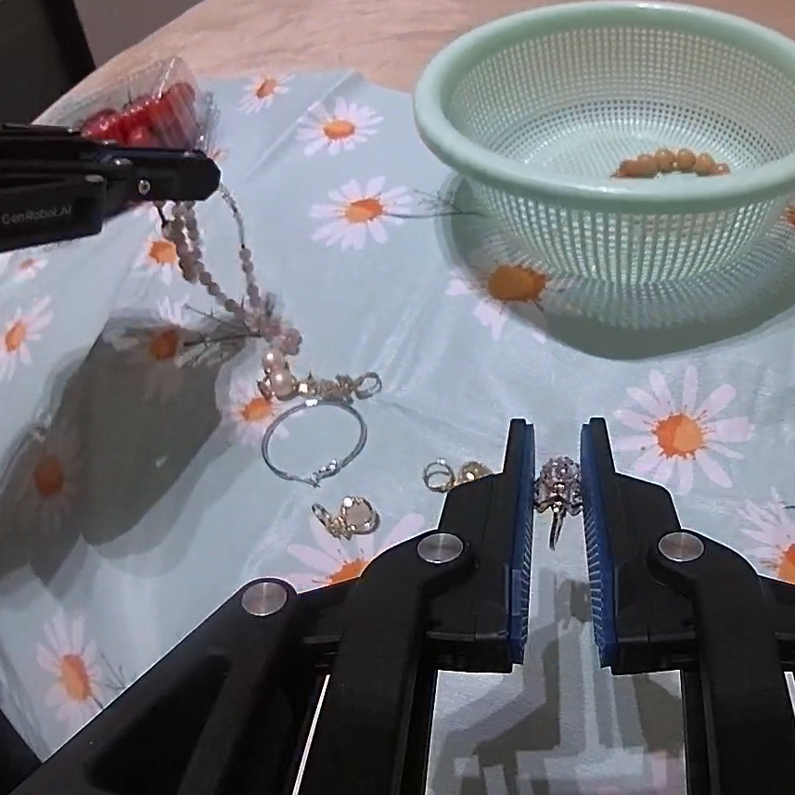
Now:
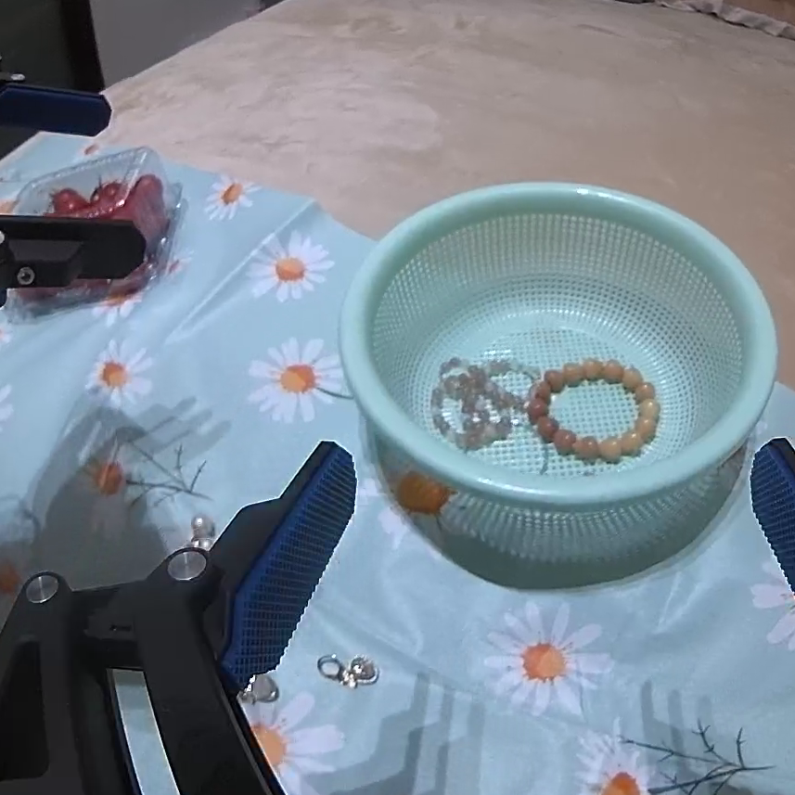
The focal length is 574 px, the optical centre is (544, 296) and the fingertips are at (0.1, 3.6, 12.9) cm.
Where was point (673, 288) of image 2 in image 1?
[734, 83]
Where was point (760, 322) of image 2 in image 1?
out of view
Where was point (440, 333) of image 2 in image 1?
[509, 146]
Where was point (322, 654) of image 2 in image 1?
[426, 464]
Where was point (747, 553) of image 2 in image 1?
out of view
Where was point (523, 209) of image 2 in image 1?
[580, 24]
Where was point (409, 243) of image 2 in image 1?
[474, 50]
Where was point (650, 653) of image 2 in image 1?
[790, 409]
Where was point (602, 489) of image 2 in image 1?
[718, 186]
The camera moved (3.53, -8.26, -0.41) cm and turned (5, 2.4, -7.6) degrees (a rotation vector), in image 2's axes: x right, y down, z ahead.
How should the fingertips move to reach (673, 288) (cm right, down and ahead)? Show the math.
Same point in image 1: (734, 83)
Lens distortion: too large to triangulate
Depth by eye ≈ 33.3 cm
Right of the camera = (x − centre x) × depth ÷ focal length = (673 − 544) × 33.3 ÷ 574 = 7.5 cm
Down from the camera = (y − centre y) × depth ÷ focal length = (288 − 296) × 33.3 ÷ 574 = -0.5 cm
From the fingertips = (right, down, depth) − fingertips = (7.5, -0.5, 33.3) − (0.1, 3.6, 12.9) = (7.4, -4.1, 20.4) cm
Between the fingers? no
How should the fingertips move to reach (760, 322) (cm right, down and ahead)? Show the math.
Same point in image 1: out of view, so can't triangulate
Depth by eye ≈ 26.4 cm
Right of the camera ≈ 10.4 cm
Down from the camera ≈ 1.2 cm
From the fingertips = (right, down, depth) − fingertips = (10.4, 1.2, 26.4) − (0.1, 3.6, 12.9) = (10.3, -2.4, 13.5) cm
Between the fingers? no
